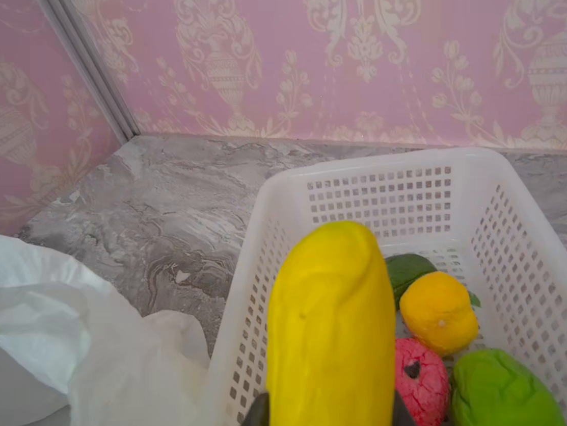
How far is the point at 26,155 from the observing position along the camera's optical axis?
73.6cm

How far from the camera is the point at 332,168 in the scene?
15.55 inches

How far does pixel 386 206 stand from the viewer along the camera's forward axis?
394 millimetres

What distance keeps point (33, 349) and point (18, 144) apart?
0.629m

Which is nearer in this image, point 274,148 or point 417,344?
point 417,344

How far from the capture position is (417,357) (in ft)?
0.827

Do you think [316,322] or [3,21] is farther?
[3,21]

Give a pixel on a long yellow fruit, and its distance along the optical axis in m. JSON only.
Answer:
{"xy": [331, 318], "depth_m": 0.074}

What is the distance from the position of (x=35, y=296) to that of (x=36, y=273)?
14 millimetres

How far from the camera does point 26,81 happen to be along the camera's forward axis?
722mm

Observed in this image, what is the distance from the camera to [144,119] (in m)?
0.874

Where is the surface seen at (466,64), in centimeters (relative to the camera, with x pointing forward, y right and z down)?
(47.6, 27.3, -20.6)

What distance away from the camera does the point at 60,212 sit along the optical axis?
68.0 cm

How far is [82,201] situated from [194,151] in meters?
0.218

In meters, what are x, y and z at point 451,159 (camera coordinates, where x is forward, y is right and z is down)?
(0.349, 0.183, -0.054)

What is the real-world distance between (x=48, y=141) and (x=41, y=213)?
0.521 ft

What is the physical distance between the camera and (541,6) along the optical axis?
397 mm

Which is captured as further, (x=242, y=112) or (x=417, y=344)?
(x=242, y=112)

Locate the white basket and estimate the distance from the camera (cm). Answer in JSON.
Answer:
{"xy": [363, 165], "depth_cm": 38.3}
